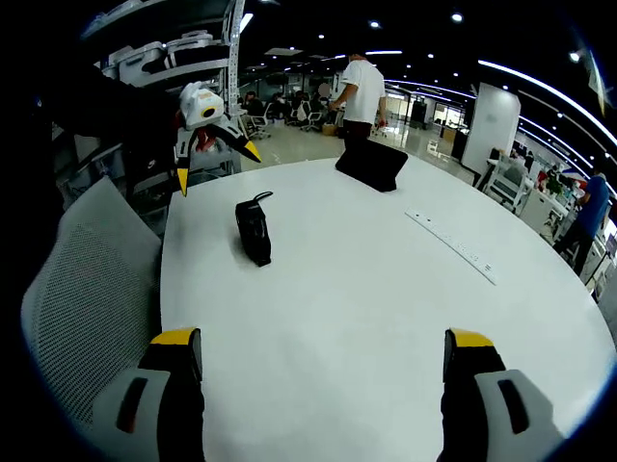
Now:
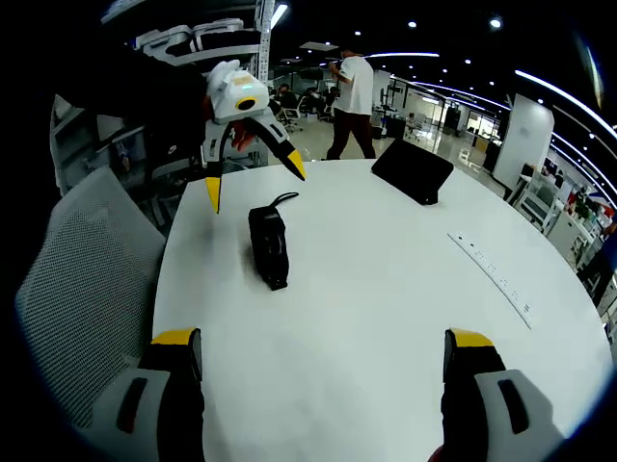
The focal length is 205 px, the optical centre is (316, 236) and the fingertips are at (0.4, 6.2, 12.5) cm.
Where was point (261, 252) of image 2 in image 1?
[248, 237]
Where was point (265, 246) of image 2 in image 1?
[251, 230]
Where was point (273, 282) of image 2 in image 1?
[259, 260]
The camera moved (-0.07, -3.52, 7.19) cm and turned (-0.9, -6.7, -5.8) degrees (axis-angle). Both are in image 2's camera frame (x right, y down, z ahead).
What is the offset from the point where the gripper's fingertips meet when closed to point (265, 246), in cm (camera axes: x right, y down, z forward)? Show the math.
In image 1: (251, 230)
Lens distortion: too large to triangulate
Estimated depth ~ 25.1 cm
Right of the camera ~ -6.4 cm
Down from the camera ~ 1.3 cm
Offset = (right, down, depth) - fingertips = (-6.4, 1.3, 25.1) - (0.4, 6.2, 12.5) = (-6.8, -4.9, 12.6) cm
If I closed now, would that point be between the fingertips? no
